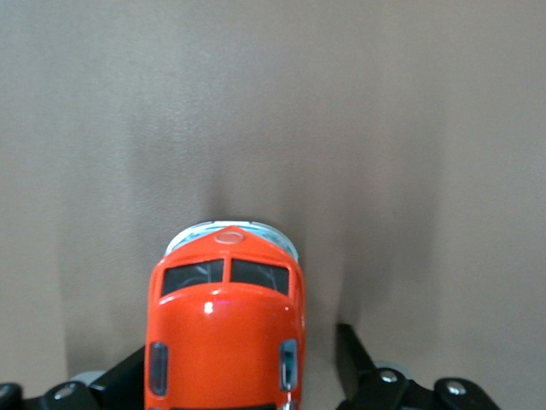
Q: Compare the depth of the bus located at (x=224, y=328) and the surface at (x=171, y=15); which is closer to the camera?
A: the bus located at (x=224, y=328)
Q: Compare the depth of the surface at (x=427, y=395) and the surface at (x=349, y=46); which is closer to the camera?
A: the surface at (x=427, y=395)
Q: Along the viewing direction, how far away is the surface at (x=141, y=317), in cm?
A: 14.3 cm
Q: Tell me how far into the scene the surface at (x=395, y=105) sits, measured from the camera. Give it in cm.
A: 13.9 cm
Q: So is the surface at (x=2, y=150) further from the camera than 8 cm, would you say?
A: yes
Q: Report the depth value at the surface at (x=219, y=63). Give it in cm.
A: 13.1 cm
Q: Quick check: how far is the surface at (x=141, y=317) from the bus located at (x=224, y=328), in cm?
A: 6.9 cm
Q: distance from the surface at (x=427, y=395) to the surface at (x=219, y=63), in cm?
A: 13.5 cm
